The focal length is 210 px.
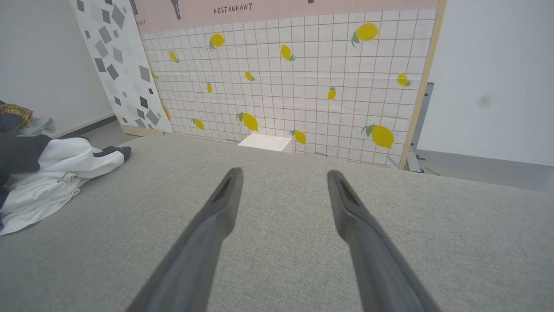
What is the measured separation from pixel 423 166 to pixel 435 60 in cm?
43.7

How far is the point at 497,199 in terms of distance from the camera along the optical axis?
0.945 ft

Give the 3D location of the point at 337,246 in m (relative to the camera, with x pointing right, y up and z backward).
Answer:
(0.066, -0.098, -0.228)

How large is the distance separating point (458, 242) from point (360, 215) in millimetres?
238

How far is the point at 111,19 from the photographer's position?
1081mm

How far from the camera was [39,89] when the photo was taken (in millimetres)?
1394

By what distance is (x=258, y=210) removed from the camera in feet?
0.930

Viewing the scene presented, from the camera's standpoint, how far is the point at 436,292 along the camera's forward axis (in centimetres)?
18.1

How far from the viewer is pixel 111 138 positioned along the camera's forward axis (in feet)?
5.050

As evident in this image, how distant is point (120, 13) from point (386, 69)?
4.190ft

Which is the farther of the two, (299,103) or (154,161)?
(299,103)

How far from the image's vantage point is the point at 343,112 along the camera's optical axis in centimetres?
82.7

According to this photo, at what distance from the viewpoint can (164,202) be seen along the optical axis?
310 millimetres

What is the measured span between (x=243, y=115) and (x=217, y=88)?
177 mm

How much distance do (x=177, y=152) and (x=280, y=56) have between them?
56.9 centimetres

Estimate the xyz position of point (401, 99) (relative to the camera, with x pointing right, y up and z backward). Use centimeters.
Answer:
(42.5, 18.8, -72.0)

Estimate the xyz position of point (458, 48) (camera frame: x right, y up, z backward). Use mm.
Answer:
(644, 377, -723)

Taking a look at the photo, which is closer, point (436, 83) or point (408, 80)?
point (408, 80)

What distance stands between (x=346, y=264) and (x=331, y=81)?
70.7 cm

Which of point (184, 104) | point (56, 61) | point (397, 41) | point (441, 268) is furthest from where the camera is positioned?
point (56, 61)

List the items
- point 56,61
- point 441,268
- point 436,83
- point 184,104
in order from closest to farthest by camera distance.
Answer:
point 441,268 → point 436,83 → point 184,104 → point 56,61

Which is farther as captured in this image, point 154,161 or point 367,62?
point 367,62

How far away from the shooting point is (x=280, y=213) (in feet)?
0.903
